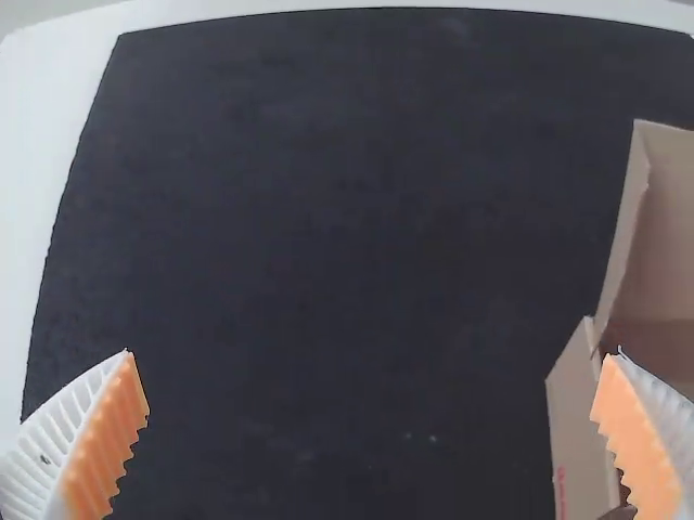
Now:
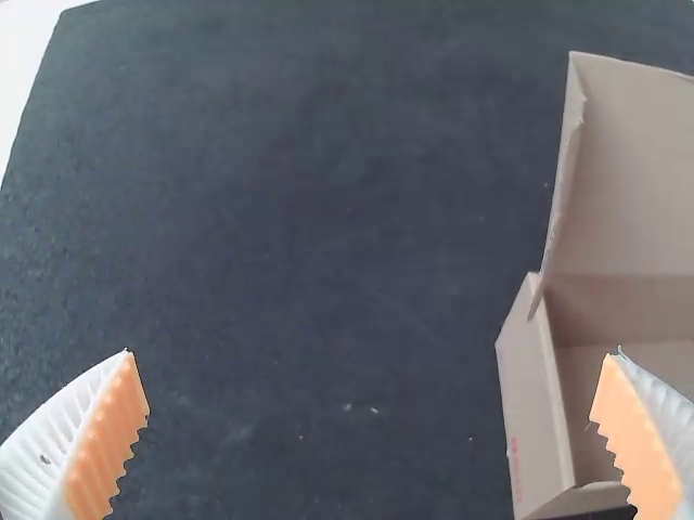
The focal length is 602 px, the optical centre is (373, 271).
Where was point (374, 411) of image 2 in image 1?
[433, 439]
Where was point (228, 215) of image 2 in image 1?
[294, 250]
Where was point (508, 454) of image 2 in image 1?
[553, 481]
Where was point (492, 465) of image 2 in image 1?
[541, 492]
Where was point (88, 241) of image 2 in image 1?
[153, 267]
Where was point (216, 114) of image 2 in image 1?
[280, 151]
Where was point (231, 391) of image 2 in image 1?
[297, 418]
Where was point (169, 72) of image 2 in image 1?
[232, 106]
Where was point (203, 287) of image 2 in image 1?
[270, 319]
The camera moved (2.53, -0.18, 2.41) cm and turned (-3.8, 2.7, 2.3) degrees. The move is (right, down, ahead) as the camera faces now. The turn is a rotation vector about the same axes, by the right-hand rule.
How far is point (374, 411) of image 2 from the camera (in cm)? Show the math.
Same point in image 1: (433, 439)
Lens distortion: too large to triangulate
Estimated depth: about 36.6 cm
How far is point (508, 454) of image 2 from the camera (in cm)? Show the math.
Same point in image 1: (553, 481)
Lens distortion: too large to triangulate
Estimated depth: about 35.2 cm
